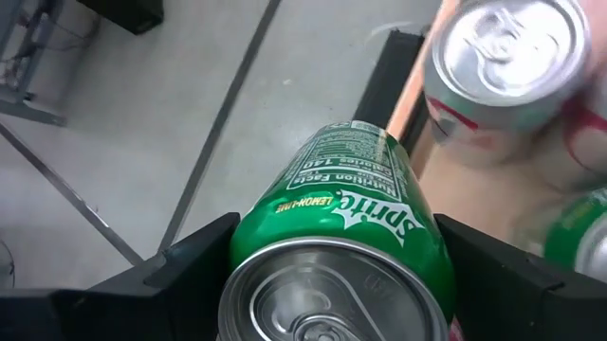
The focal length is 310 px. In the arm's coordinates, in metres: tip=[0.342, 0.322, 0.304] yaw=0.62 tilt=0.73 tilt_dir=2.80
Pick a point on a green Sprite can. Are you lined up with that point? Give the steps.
Green Sprite can: pixel (351, 227)
Spot straight below the gripper: (334, 226)
Offset right in the image ≈ 0.019 m
Offset up in the image ≈ -0.003 m
Image right, in the arm's axes = (cos(yaw), sin(yaw)) = (cos(0.62), sin(0.62)) = (0.814, 0.581)
Image up, in the arm's axes = (-sin(yaw), cos(yaw)) = (-0.581, 0.814)
Move = offset right · image right + offset up · image up = 0.019 · (0.814, 0.581) + (-0.003) · (-0.581, 0.814) = (0.017, 0.009) m
New position = tip + move = (0.342, 0.322) + (0.017, 0.009) = (0.359, 0.331) m
Length of the move = √(0.017² + 0.009²) = 0.019 m
Lined up (within 0.02 m)? 0.019 < 0.02, so yes
